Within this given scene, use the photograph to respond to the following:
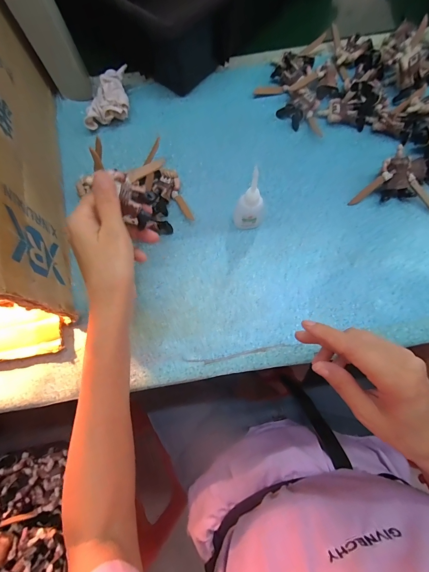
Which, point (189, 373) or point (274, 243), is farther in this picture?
point (274, 243)

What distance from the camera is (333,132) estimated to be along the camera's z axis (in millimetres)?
374

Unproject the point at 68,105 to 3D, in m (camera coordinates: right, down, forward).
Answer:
(-0.206, -0.255, 0.398)

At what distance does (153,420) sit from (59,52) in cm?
56.8

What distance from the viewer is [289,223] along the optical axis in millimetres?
351

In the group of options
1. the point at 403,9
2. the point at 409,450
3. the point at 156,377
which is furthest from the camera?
the point at 403,9

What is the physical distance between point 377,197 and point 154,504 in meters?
0.75

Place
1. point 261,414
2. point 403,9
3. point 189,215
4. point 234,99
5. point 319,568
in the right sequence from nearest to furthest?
point 319,568 < point 189,215 < point 234,99 < point 261,414 < point 403,9

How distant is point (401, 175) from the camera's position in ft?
1.08

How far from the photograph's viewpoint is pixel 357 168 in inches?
14.48

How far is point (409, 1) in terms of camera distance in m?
0.53

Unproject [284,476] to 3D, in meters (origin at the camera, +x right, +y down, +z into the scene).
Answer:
(0.095, 0.260, 0.383)

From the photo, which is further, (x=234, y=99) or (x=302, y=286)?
(x=234, y=99)

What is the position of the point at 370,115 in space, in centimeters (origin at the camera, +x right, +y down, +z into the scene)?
(20.3, -22.2, 36.7)

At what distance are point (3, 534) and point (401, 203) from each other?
0.74 m

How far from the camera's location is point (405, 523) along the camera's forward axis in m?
0.21

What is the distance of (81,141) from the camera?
383 mm

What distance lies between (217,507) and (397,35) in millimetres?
693

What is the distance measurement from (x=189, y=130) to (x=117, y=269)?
259 millimetres

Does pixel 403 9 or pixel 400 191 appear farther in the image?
pixel 403 9

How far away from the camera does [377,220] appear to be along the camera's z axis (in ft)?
1.14

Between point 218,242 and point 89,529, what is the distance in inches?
11.82

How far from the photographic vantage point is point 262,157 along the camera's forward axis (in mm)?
371
